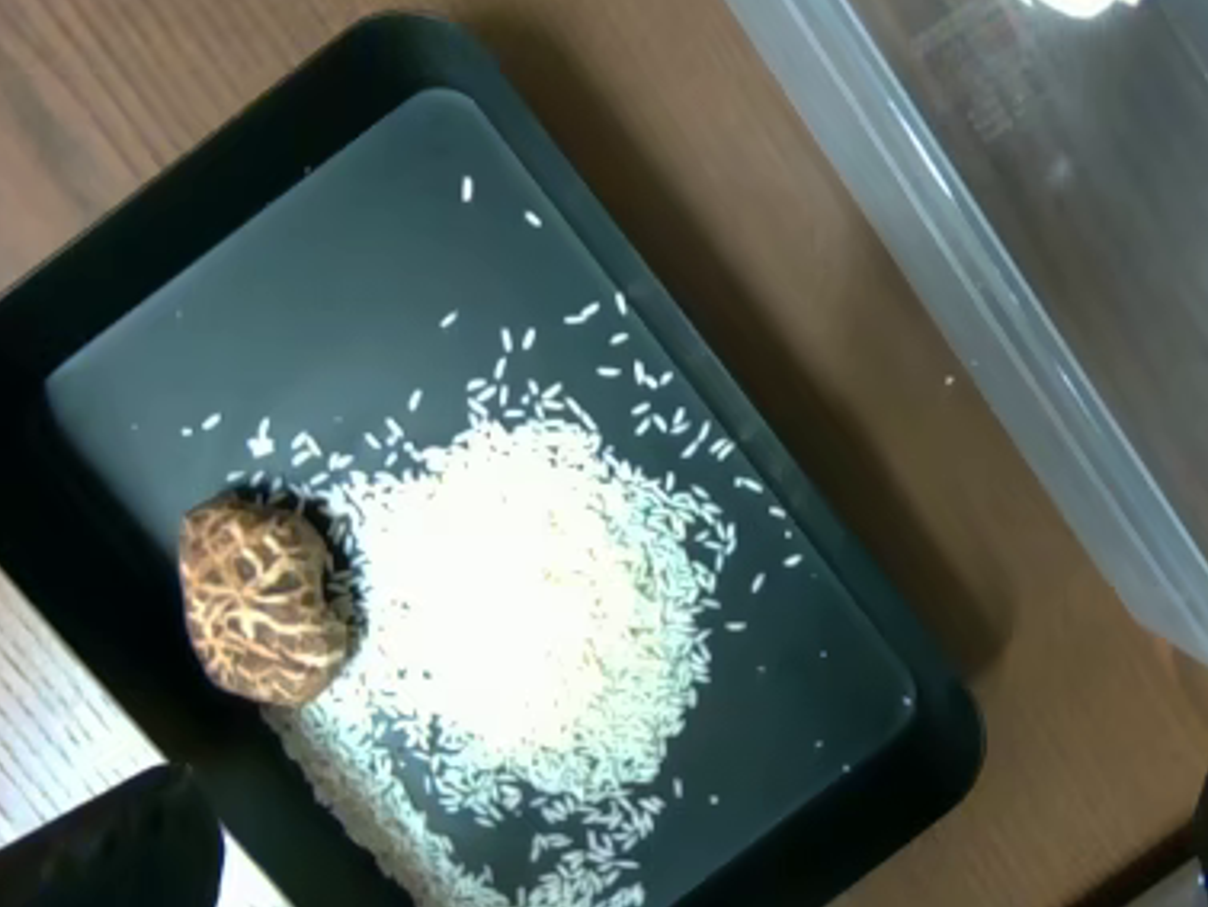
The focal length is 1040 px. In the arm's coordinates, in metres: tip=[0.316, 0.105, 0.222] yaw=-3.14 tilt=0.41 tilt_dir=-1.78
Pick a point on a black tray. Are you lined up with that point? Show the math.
Black tray: pixel (132, 344)
Where the gripper would land: (640, 514)
Gap right in the image ≈ -0.153 m
Gap up in the image ≈ 0.050 m
Image right, in the arm's axes = (cos(yaw), sin(yaw)) = (cos(-3.14), sin(-3.14)) = (-1.000, -0.002)
Image up, in the arm's axes = (-sin(yaw), cos(yaw)) = (0.002, -1.000)
Move = gap right × image right + gap up × image up = -0.153 × (-1.000, -0.002) + 0.050 × (0.002, -1.000) = (0.153, -0.050) m
Goal = tip + move = (0.316, 0.105) + (0.153, -0.050) = (0.469, 0.055) m
Length of the move = √(0.153² + (-0.050)²) = 0.161 m
Lined up (within 0.02 m)? 0.161 ≥ 0.02, so no
